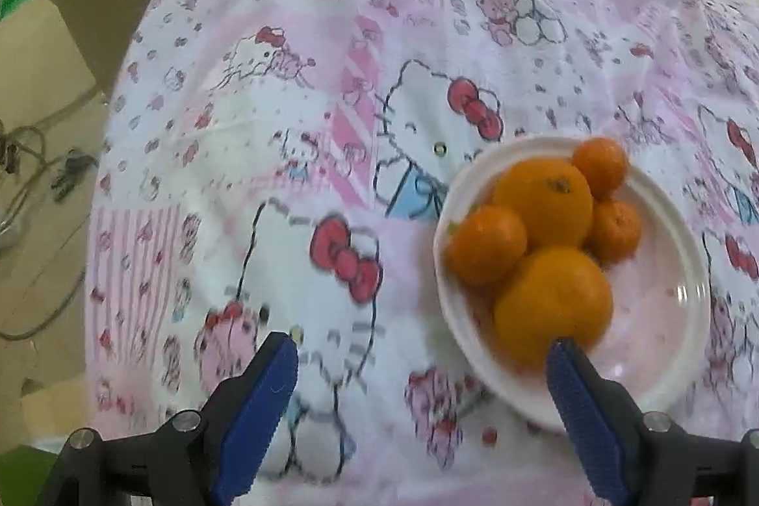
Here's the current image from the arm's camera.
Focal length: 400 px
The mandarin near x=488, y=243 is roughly 4.4 centimeters across.
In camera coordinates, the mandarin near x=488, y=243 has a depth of 19.6 centimeters.
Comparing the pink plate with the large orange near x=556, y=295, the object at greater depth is the pink plate.
